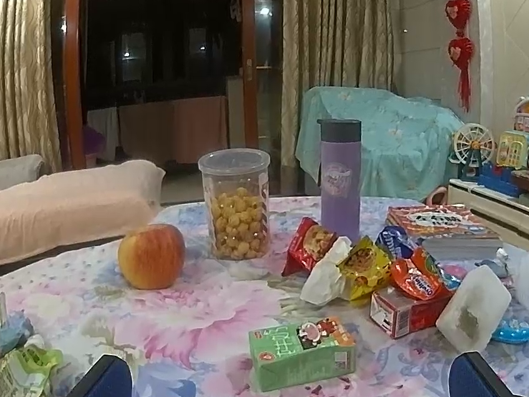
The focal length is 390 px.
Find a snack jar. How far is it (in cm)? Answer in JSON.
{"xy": [238, 205], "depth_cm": 52.4}
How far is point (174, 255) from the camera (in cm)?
45.8
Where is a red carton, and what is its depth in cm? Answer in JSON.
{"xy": [405, 313], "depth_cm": 34.1}
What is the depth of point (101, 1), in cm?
263.5
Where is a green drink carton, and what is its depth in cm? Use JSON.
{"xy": [302, 352], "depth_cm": 29.9}
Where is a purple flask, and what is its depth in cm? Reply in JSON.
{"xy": [340, 180], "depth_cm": 54.9}
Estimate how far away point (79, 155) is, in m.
2.420
